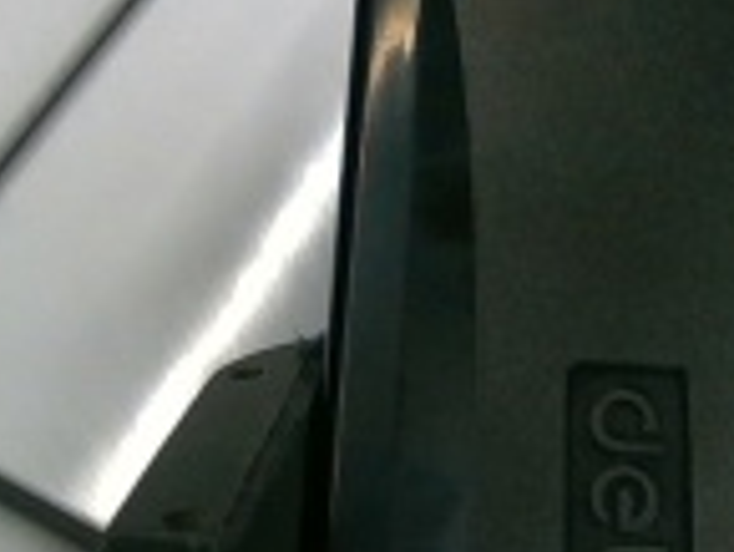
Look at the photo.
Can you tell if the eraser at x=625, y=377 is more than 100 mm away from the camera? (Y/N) N.
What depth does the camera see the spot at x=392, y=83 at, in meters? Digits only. 0.088
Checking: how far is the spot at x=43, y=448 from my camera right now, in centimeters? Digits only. 15.0
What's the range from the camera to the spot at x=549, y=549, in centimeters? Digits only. 7.4
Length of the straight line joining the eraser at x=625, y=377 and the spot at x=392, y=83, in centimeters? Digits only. 3.0
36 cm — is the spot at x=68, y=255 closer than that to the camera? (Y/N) Y.
